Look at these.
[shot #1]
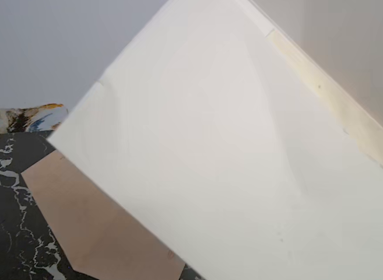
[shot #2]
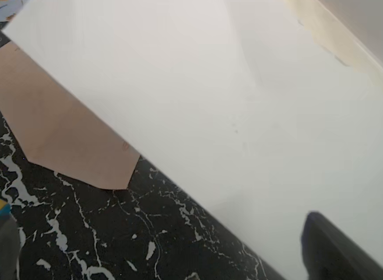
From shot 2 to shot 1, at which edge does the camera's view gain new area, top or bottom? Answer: top
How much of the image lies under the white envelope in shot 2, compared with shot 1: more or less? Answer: more
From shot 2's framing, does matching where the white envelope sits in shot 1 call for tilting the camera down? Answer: no
